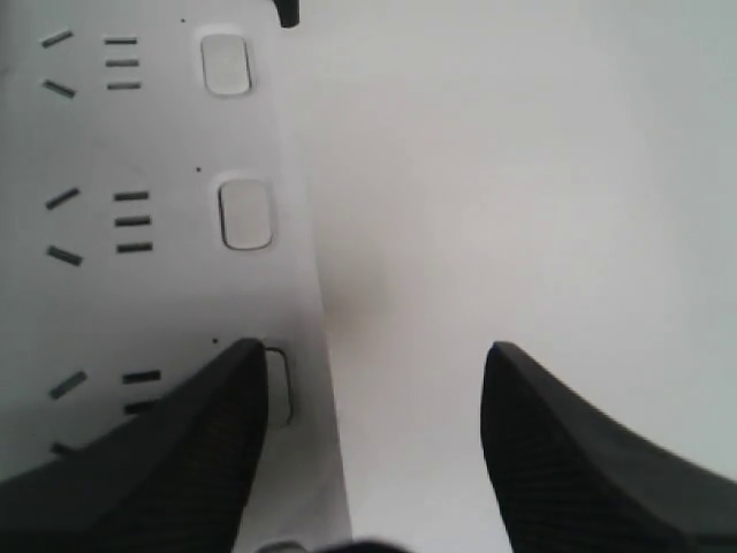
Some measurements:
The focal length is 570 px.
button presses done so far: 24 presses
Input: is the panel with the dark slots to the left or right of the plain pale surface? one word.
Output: left
Input: At what distance from the camera does the spot at (x=637, y=198) appear? (in millimeters) Just the number.
Output: 193
Input: What distance is the spot at (x=166, y=142) from the camera at? (in millimeters) Just the number.
Output: 135
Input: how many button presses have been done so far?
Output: 24 presses have been done so far.
Input: Please verify whether the lens is less than 300mm from the switch at (x=278, y=386).
Output: Yep.
Input: Compute the depth of the spot at (x=22, y=59) in camera coordinates. (in millimeters) Just the number.
Output: 134
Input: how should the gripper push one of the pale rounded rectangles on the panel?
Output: gently, with closed fingertips
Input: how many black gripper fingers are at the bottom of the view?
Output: there are two black gripper fingers.
